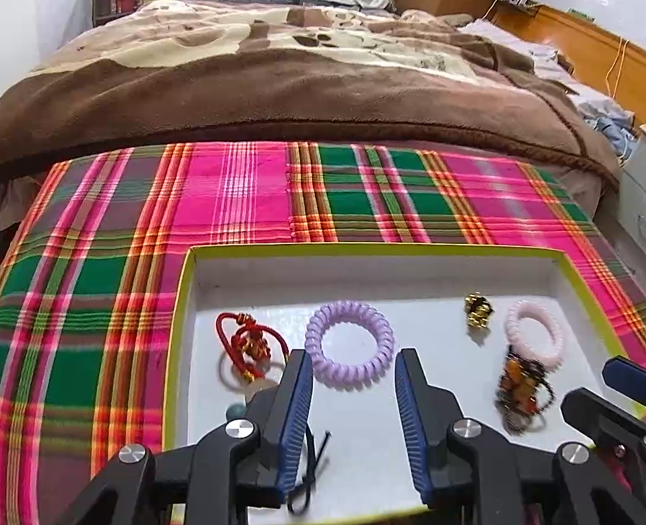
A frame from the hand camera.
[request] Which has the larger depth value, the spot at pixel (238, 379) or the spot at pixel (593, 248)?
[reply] The spot at pixel (593, 248) lies farther out.
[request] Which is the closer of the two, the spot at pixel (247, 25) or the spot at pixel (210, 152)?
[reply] The spot at pixel (210, 152) is closer.
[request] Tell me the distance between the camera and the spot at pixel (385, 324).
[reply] Approximately 21.1 centimeters.
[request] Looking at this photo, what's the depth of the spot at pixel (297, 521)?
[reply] The camera is 13.6 centimeters from the spot at pixel (297, 521).
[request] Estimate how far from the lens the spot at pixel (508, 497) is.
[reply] Roughly 5.1 centimeters.
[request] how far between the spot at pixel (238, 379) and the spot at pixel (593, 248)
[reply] ~37.1 centimeters
